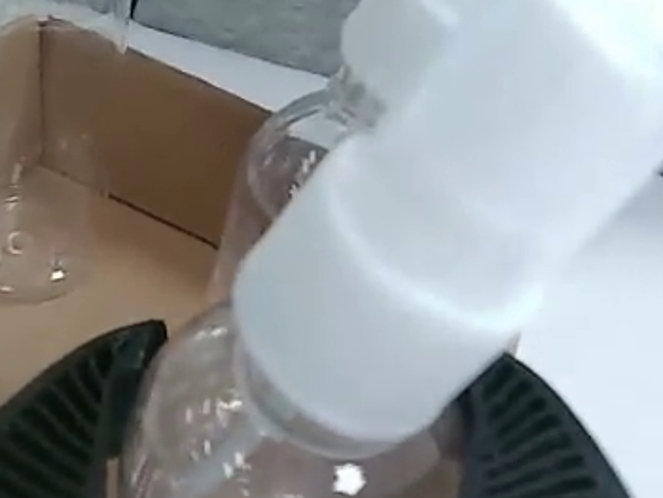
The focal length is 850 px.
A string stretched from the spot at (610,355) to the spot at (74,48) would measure 19cm.
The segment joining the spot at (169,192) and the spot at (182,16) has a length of 11cm.
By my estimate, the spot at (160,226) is 26cm from the camera.
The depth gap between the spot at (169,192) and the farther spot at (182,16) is 8cm.
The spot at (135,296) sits 24cm from the camera.
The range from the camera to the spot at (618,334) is 29cm.
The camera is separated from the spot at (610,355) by 28cm.
